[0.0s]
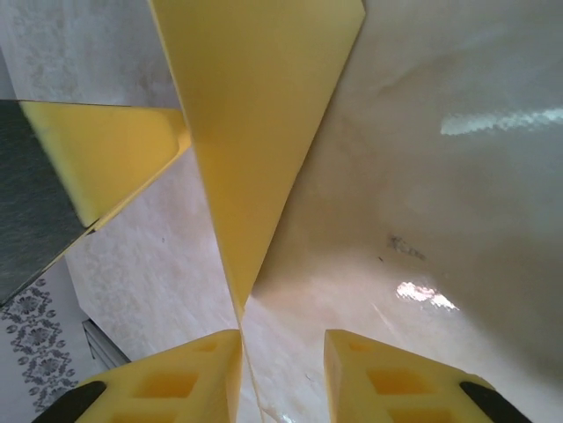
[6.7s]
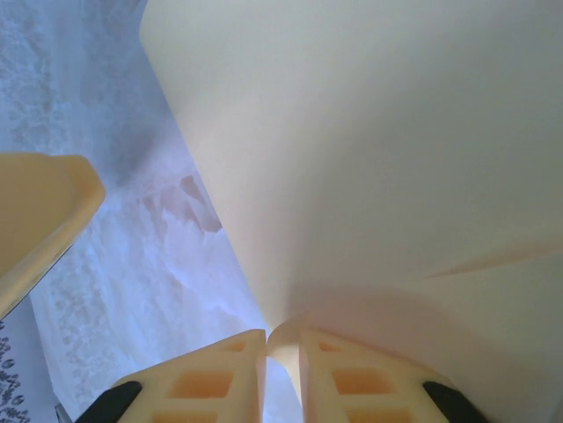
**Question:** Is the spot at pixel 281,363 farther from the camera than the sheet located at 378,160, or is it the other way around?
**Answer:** spot at pixel 281,363

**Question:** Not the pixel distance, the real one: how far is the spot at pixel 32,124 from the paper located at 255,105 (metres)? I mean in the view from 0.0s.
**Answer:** 0.053

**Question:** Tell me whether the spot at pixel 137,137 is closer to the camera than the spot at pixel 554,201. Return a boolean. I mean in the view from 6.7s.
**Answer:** False

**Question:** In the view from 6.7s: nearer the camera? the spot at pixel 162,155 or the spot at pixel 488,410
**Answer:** spot at pixel 488,410

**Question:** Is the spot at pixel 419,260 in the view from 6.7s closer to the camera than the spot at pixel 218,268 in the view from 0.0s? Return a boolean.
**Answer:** True

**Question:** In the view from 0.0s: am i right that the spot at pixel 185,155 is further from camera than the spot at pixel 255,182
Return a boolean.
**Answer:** True

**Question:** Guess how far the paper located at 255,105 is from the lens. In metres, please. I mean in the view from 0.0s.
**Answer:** 0.096

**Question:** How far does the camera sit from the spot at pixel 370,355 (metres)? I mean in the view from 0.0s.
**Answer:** 0.074

